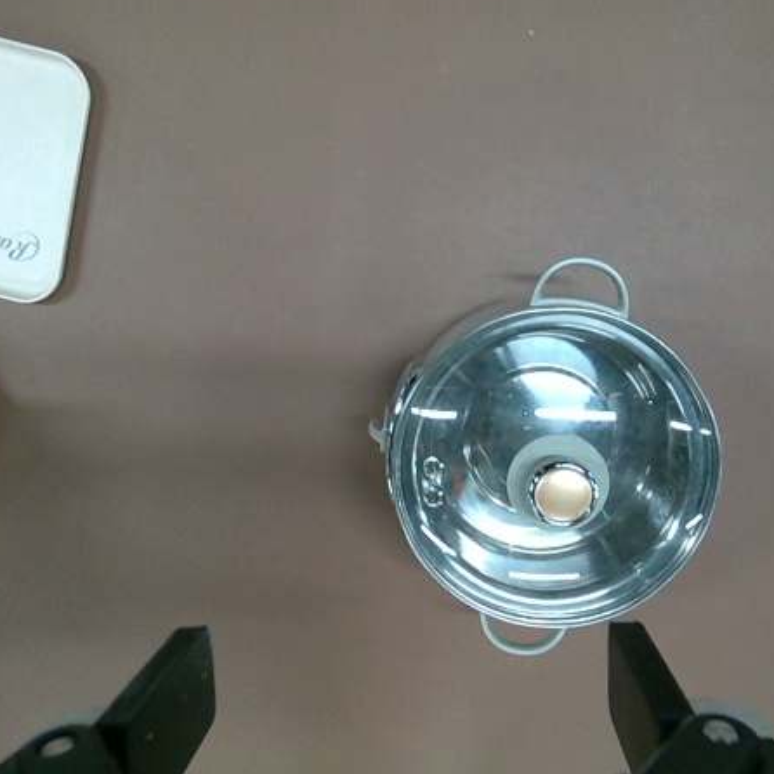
(1) I'd like to know the width of the pot. (Unit: mm) A rough figure will do. Tell me briefly.
Solution: Maybe 241 mm.
(2) What's the distance from my viewpoint to the pot? (Unit: mm) A rough figure will do. Tell me briefly.
Solution: Somewhere near 457 mm.
